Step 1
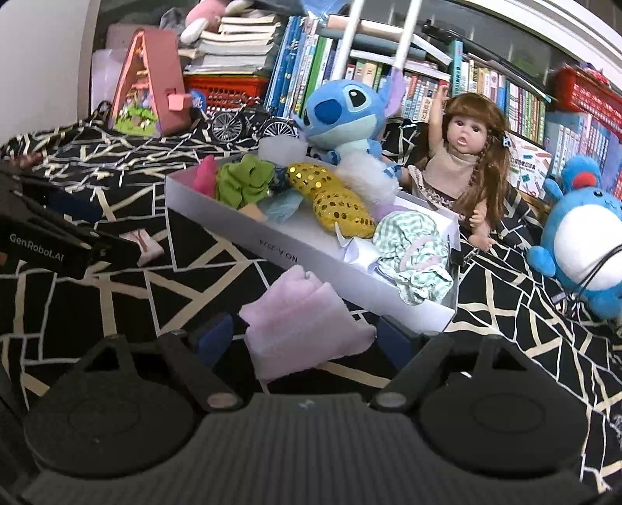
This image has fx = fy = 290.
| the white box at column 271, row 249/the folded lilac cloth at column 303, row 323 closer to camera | the folded lilac cloth |
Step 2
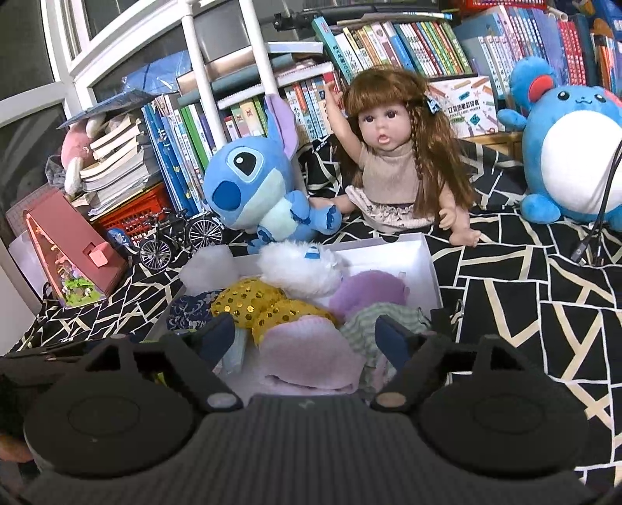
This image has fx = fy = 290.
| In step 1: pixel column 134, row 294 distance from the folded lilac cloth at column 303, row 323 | 13.5 cm |
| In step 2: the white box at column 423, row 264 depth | 27.8 cm |
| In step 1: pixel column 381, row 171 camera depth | 31.0 cm |
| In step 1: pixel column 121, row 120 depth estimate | 50.9 cm |
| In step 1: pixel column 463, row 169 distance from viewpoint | 39.5 cm |
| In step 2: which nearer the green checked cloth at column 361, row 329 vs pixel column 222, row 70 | the green checked cloth at column 361, row 329 |
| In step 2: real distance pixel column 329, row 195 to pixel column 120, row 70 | 70.5 cm |
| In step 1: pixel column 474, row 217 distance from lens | 37.7 cm |
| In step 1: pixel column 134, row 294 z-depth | 18.1 cm |
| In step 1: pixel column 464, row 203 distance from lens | 39.9 cm |
